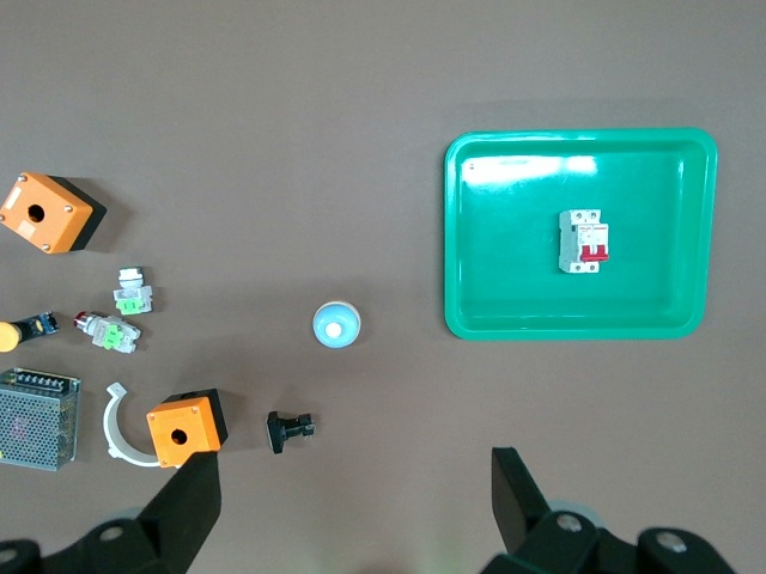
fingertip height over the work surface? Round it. To bring its tips level with the work surface, the hand must descend 47 centimeters.
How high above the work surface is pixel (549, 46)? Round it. Pixel (549, 46) is 0 centimeters above the work surface.
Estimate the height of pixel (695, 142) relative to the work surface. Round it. Relative to the work surface, the height of pixel (695, 142) is 3 centimeters.
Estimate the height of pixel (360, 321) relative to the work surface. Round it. Pixel (360, 321) is 2 centimeters above the work surface.
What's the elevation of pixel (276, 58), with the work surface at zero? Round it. Relative to the work surface, the height of pixel (276, 58) is 0 centimeters.
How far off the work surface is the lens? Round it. The lens's height over the work surface is 62 centimeters.
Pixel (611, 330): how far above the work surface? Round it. Relative to the work surface, the height of pixel (611, 330) is 3 centimeters.
